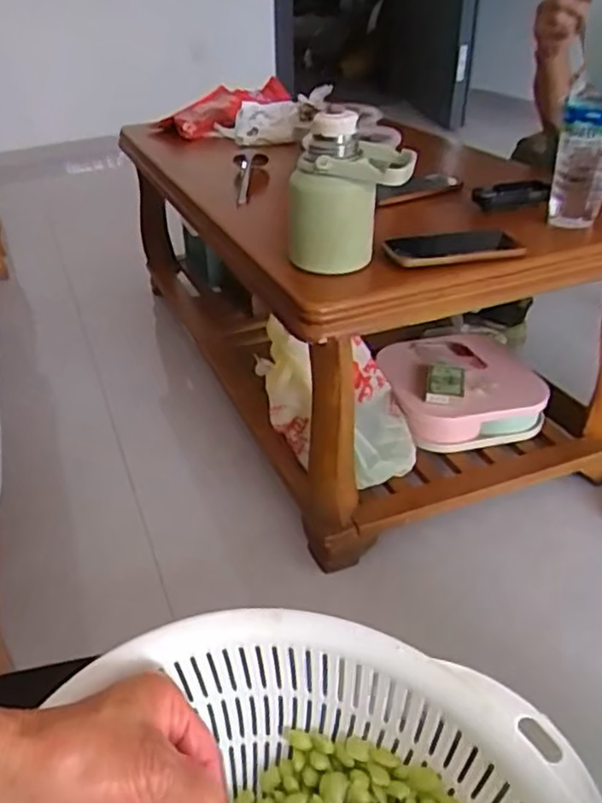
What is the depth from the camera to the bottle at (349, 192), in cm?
76.7
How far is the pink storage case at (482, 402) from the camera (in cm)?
111.1
